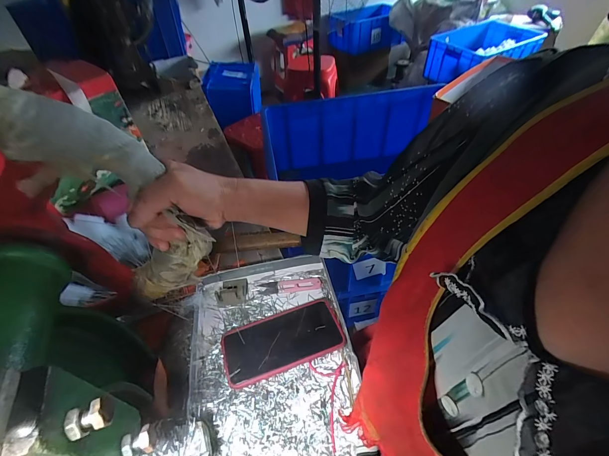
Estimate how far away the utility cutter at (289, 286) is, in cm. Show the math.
Edges: (259, 289), (321, 283)
Real size across the line of sight ≈ 10.3 cm
Size in pixels = √((321 - 259)² + (289 - 283)²) = 62 px
Focal length ≈ 290 px
Depth = focal length · real size / size in pixels = 290 · 10.3 / 62 = 48.2 cm
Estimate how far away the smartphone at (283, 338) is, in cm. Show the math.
Edges: (224, 364), (338, 319)
Real size across the line of sight ≈ 16.9 cm
Size in pixels = √((338 - 224)² + (364 - 319)²) = 123 px
Depth = focal length · real size / size in pixels = 290 · 16.9 / 123 = 39.8 cm
